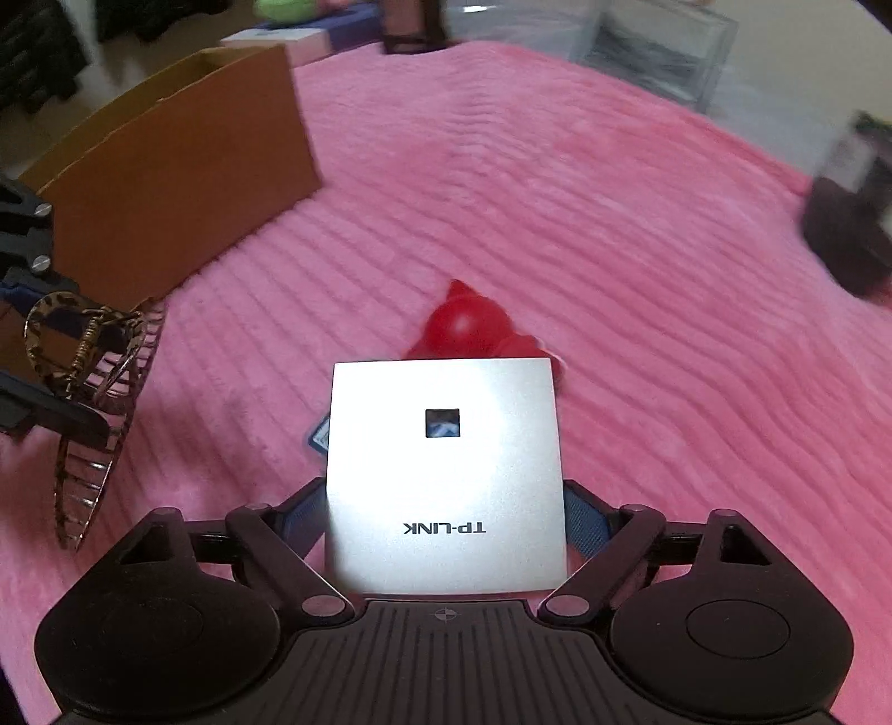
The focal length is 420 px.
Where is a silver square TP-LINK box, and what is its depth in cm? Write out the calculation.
Pixel: (446, 474)
Endpoints: (327, 480), (562, 475)
Size in pixels = √((562 - 327)² + (480 - 475)²) = 235 px
Real size ≈ 7.0 cm
Depth = focal length · real size / size in pixels = 420 · 7.0 / 235 = 12.5 cm
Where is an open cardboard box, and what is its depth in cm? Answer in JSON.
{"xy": [184, 207], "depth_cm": 22.6}
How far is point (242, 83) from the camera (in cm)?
19.4
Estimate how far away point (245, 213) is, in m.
0.27
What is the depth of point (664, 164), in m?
0.29
